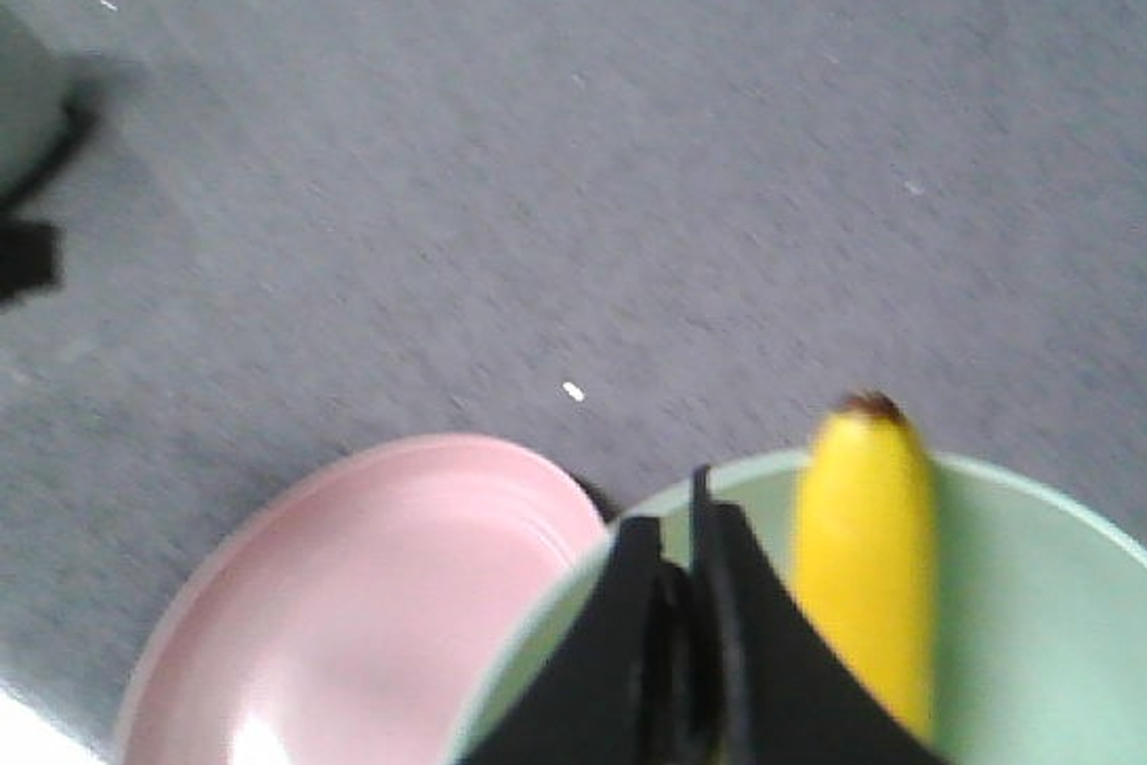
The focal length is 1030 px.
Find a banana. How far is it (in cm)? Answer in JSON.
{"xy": [866, 557], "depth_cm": 26.6}
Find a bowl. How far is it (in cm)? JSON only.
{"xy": [1103, 709], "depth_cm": 28.6}
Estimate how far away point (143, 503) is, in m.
0.52
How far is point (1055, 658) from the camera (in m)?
0.30
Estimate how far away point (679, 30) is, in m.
0.66
